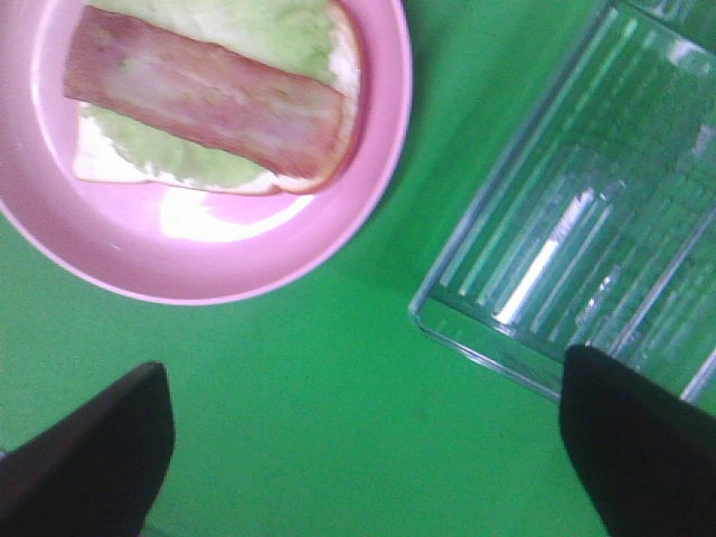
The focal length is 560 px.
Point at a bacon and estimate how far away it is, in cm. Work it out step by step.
Position in the image: (215, 97)
Endpoints: (70, 46), (341, 142)
Size in the image = sqrt((341 - 70)^2 + (142 - 46)^2) = 288 px
True size ≈ 12.7 cm
Depth = focal length * true size / size in the image = 560 * 12.7 / 288 = 24.7 cm
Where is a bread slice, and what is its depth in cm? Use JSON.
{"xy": [101, 161], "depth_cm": 26.6}
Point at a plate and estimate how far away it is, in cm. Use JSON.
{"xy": [154, 243], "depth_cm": 28.8}
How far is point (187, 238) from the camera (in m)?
0.290
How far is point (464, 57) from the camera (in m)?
0.278
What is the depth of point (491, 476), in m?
0.321
